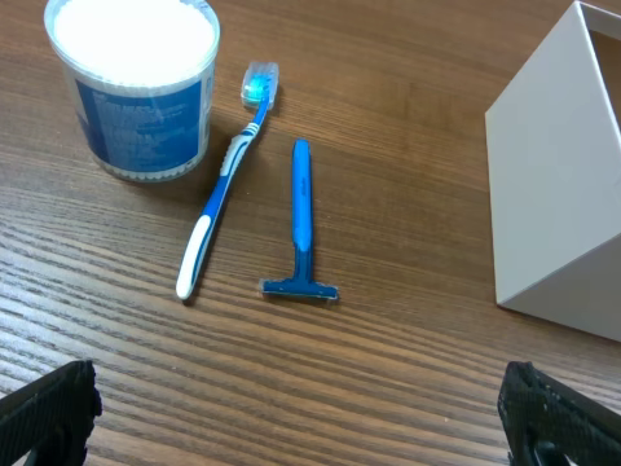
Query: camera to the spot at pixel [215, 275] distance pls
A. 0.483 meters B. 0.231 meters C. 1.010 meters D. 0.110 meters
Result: B
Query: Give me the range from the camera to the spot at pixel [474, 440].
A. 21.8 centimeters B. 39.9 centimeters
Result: A
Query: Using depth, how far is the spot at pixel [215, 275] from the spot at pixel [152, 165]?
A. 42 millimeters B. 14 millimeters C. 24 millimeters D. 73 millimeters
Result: D
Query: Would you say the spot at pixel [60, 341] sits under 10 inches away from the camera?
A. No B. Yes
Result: B
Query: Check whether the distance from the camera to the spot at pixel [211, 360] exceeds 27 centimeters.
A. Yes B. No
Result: B
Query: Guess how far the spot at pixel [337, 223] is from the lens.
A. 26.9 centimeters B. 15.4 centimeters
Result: A
